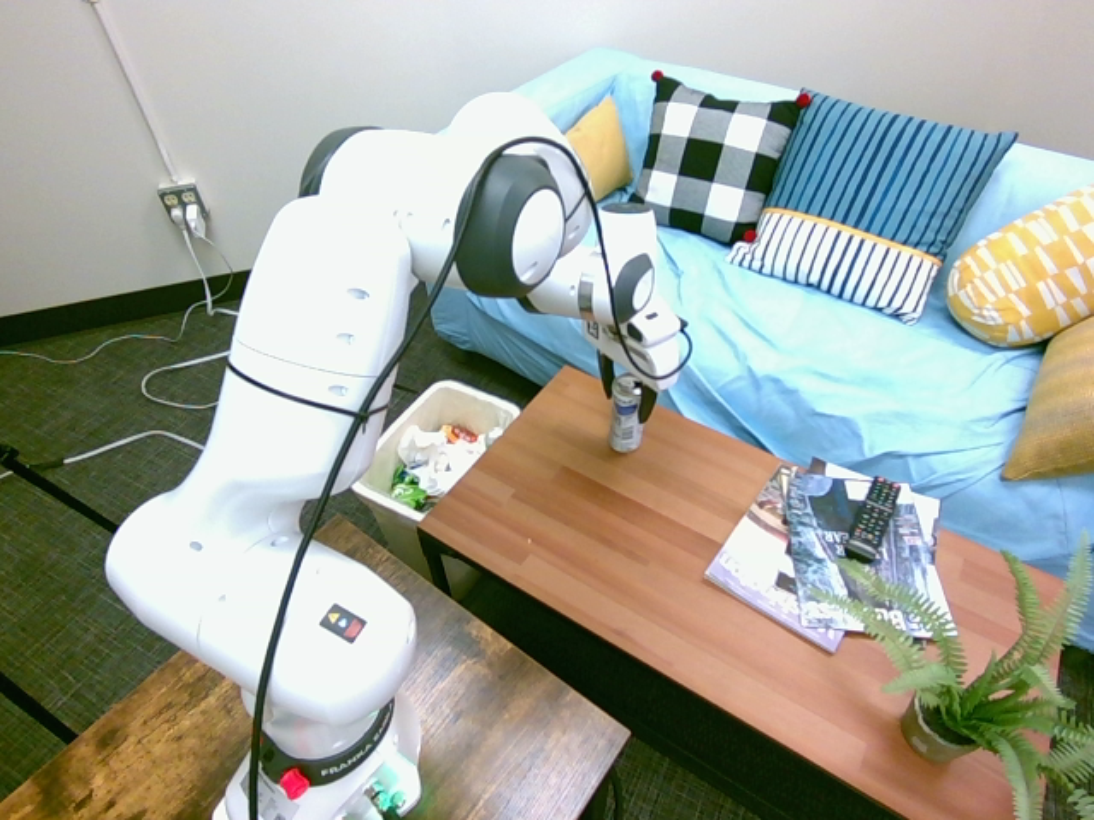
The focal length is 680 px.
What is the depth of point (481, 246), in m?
0.475
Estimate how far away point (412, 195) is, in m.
0.490
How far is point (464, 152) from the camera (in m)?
0.503
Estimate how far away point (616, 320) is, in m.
0.882
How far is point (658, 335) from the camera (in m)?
0.952
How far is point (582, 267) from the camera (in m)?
0.869
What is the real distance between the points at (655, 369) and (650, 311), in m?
0.083
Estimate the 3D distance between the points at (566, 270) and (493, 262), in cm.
41.0
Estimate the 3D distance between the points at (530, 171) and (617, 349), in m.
0.579
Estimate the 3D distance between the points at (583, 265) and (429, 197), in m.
0.406
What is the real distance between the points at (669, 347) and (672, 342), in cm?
1.0
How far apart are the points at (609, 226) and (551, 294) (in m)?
0.117
